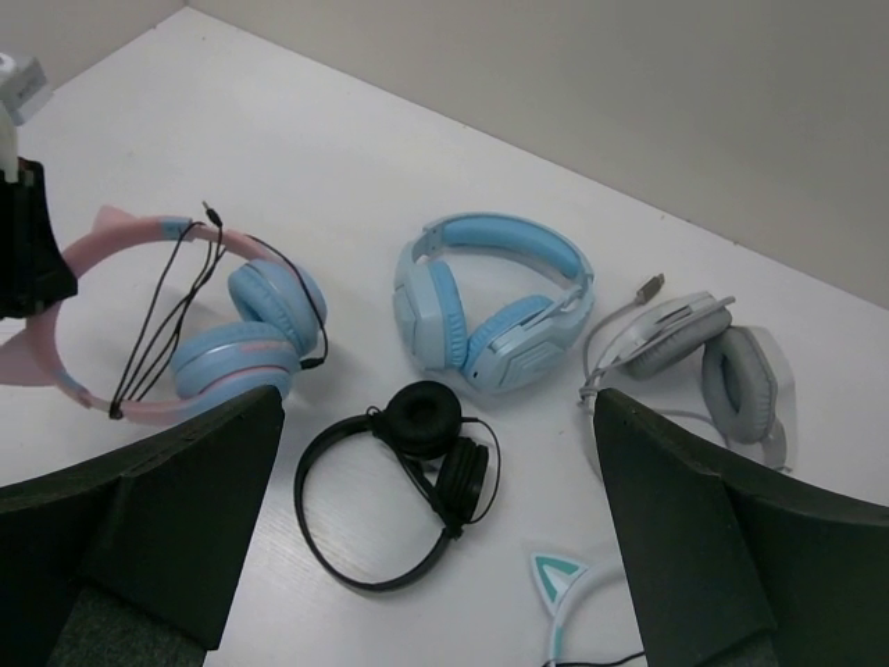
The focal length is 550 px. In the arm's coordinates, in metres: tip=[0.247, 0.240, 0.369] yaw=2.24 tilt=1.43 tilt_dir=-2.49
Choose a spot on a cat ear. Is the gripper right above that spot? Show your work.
Cat ear: pixel (553, 573)
Going straight down, the gripper lands at: (413, 575)
Error right in the picture ~ 0.115 m
Error up in the picture ~ 0.005 m
Picture right, in the arm's axes = (cos(yaw), sin(yaw)) = (cos(2.24), sin(2.24)) = (-0.620, 0.784)
Picture up, in the arm's axes = (-sin(yaw), cos(yaw)) = (-0.784, -0.620)
Move = error right * picture right + error up * picture up = 0.115 * (-0.620, 0.784) + 0.005 * (-0.784, -0.620) = (-0.075, 0.087) m
Target = tip + move = (0.247, 0.240) + (-0.075, 0.087) = (0.172, 0.327) m
Length of the move = sqrt((-0.075)**2 + 0.087**2) = 0.115 m
Lined up (within 0.02 m)? 0.115 >= 0.02, so no
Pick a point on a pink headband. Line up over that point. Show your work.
Pink headband: pixel (29, 355)
Going straight down, the gripper lands at: (413, 575)
Error right in the picture ~ -0.279 m
Error up in the picture ~ 0.123 m
Picture right, in the arm's axes = (cos(yaw), sin(yaw)) = (cos(2.24), sin(2.24)) = (-0.620, 0.784)
Picture up, in the arm's axes = (-sin(yaw), cos(yaw)) = (-0.784, -0.620)
Move = error right * picture right + error up * picture up = -0.279 * (-0.620, 0.784) + 0.123 * (-0.784, -0.620) = (0.077, -0.295) m
Target = tip + move = (0.247, 0.240) + (0.077, -0.295) = (0.324, -0.055) m
Length of the move = sqrt(0.077**2 + (-0.295)**2) = 0.305 m
Lined up already (within 0.02 m)? 0.305 >= 0.02, so no
